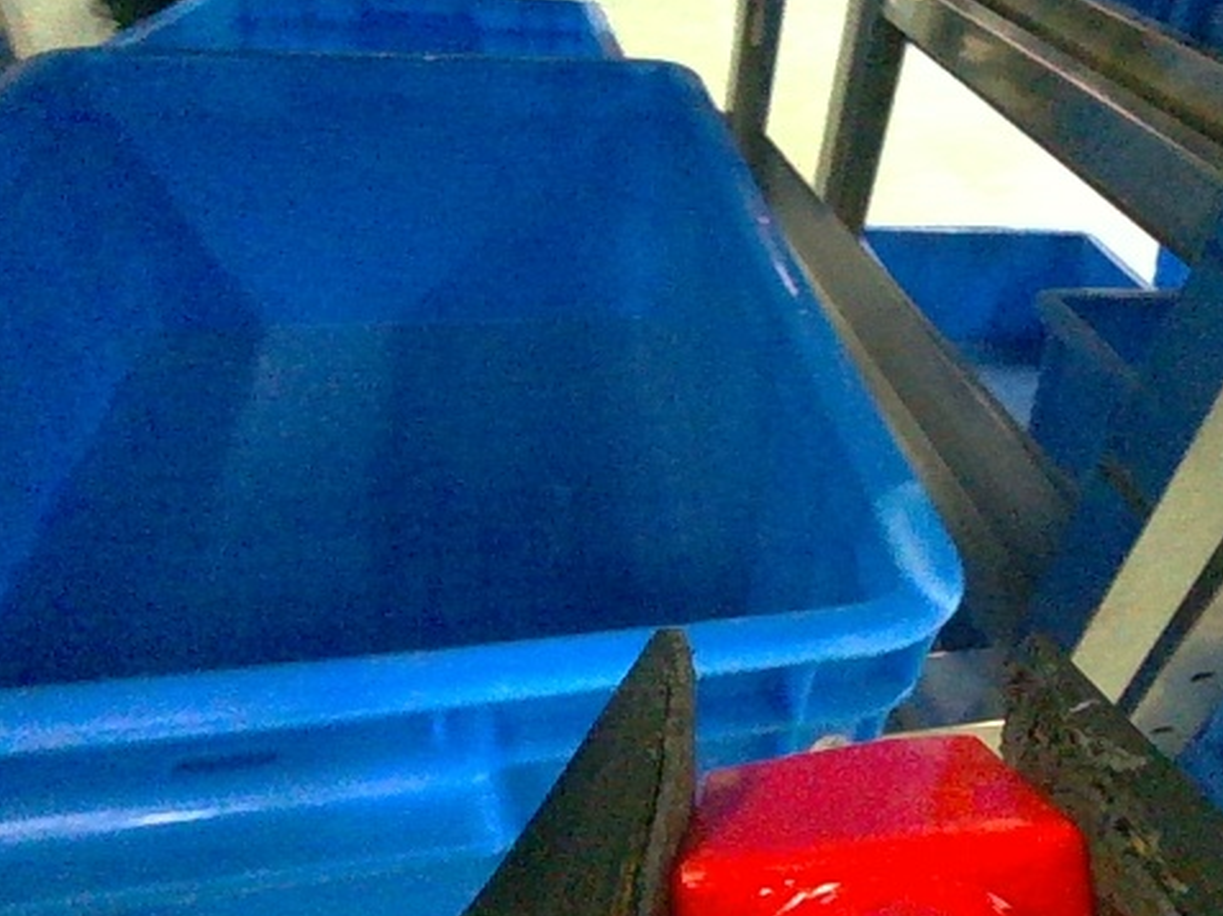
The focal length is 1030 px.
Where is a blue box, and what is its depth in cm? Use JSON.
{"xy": [237, 16], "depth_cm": 90.5}
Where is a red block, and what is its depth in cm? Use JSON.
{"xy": [888, 871], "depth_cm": 7.5}
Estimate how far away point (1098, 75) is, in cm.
63.7
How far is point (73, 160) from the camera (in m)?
0.501
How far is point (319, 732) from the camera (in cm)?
20.3
